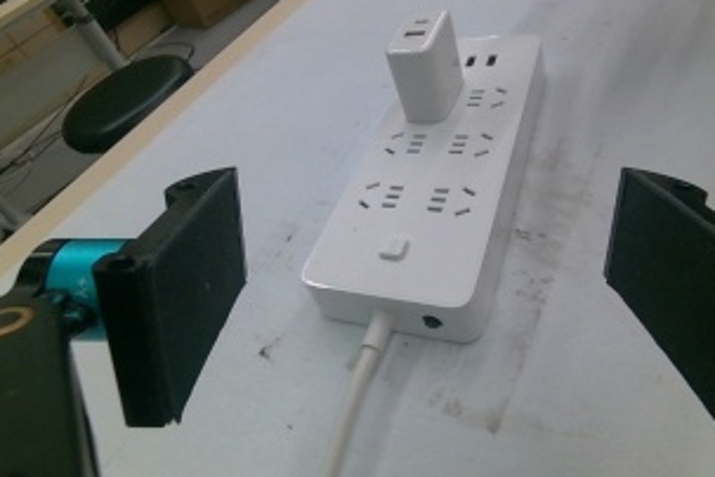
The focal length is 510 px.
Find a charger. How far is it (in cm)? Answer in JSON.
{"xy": [423, 62], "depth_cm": 27.9}
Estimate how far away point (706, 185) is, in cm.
25.6
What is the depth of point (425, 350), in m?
0.236
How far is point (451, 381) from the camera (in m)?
0.222
